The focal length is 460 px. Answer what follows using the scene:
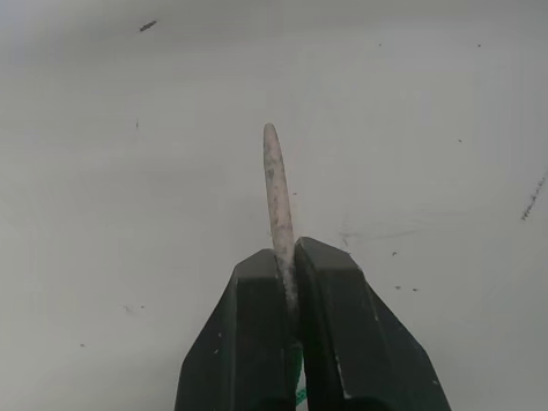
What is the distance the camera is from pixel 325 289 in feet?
0.242

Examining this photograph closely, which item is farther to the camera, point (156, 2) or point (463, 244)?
point (156, 2)

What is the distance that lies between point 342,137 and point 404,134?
19 mm

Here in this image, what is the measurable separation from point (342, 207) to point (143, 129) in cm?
7.6

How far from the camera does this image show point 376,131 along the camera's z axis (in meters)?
0.151

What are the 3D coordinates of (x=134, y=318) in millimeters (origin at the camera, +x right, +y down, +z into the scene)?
(-43, 34, 136)

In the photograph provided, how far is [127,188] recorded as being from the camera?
153 millimetres

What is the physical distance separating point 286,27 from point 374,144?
0.192ft

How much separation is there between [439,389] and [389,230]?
7.7 cm

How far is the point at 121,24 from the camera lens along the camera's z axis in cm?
18.4

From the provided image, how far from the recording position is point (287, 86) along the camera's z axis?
0.527 feet

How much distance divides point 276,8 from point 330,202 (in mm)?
82

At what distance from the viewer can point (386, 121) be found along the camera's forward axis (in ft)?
0.497

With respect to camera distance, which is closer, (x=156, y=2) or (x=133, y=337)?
(x=133, y=337)

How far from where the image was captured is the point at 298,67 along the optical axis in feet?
0.535

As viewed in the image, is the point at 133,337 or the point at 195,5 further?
the point at 195,5

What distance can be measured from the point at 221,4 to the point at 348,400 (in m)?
0.163

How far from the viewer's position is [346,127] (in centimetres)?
15.2

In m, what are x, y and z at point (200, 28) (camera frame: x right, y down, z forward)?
(-0.028, -0.069, 0.176)

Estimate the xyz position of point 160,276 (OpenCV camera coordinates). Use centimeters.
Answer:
(-3.5, 2.2, 14.0)

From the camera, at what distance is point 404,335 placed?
0.228 ft
